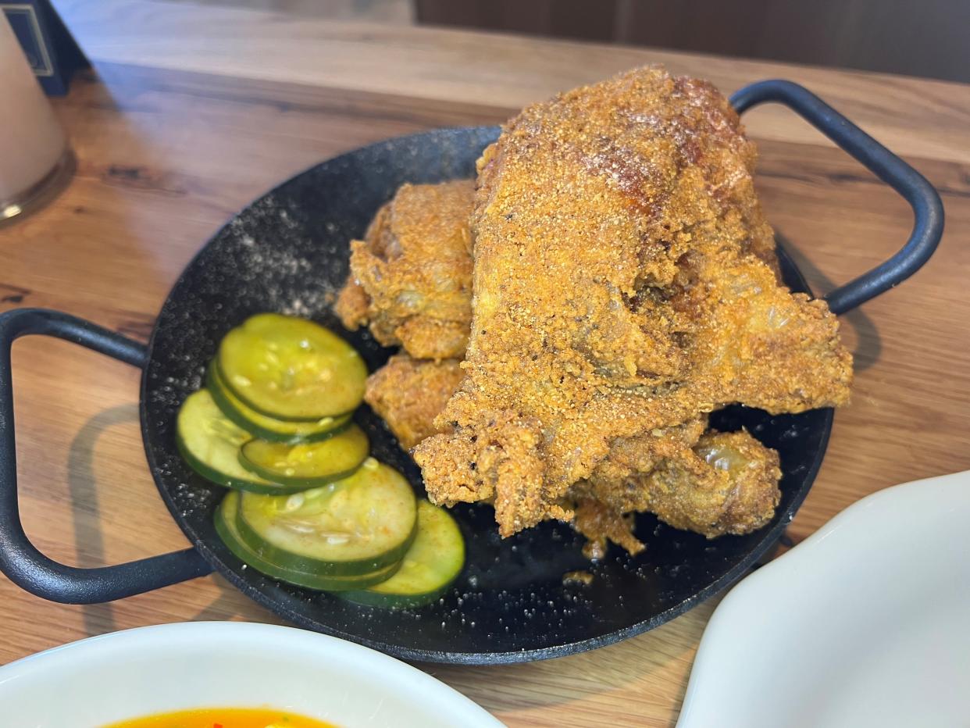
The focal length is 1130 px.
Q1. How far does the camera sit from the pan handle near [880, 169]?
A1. about 15.1 inches

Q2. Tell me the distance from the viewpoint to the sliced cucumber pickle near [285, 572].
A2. about 12.9 inches

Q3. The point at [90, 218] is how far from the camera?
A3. about 18.6 inches

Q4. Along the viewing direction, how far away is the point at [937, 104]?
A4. about 19.6 inches

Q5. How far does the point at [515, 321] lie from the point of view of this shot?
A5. about 13.0 inches

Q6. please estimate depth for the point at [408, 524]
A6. about 13.6 inches

